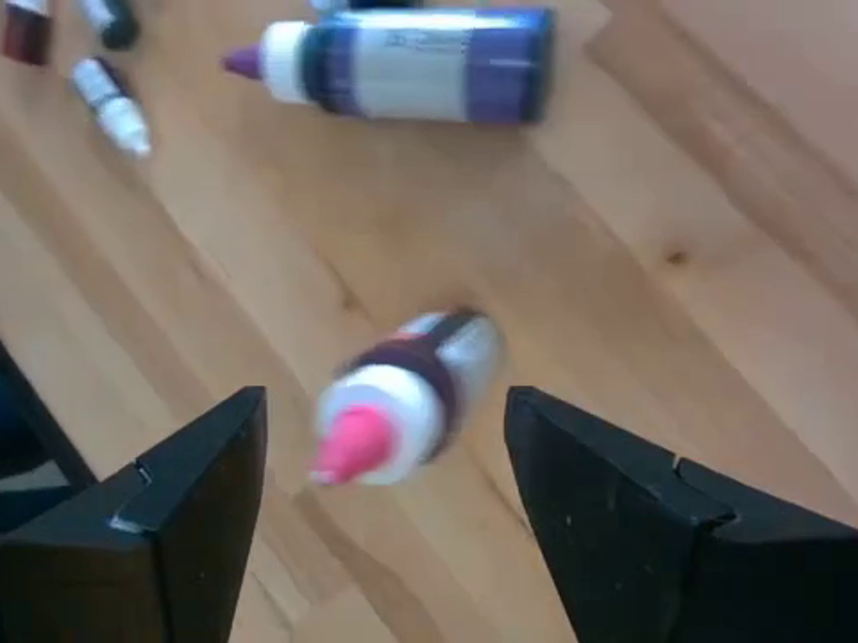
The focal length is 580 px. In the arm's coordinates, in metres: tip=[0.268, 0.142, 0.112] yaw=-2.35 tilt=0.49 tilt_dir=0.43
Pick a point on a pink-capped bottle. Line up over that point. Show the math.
Pink-capped bottle: at (399, 402)
Spot straight below the gripper: (518, 315)
Offset right in the picture ≈ -0.009 m
Offset up in the picture ≈ -0.005 m
Picture right, in the arm's axes = (cos(yaw), sin(yaw)) = (cos(-2.35), sin(-2.35)) = (-0.703, -0.711)
Picture up, in the arm's axes = (-sin(yaw), cos(yaw)) = (0.711, -0.703)
Move = offset right × picture right + offset up × picture up = -0.009 × (-0.703, -0.711) + (-0.005) × (0.711, -0.703) = (0.003, 0.010) m
Target = tip + move = (0.268, 0.142) + (0.003, 0.010) = (0.271, 0.152) m
Distance to move = √(0.003² + 0.010²) = 0.010 m
Lined up already (within 0.02 m)? 0.010 < 0.02, so yes
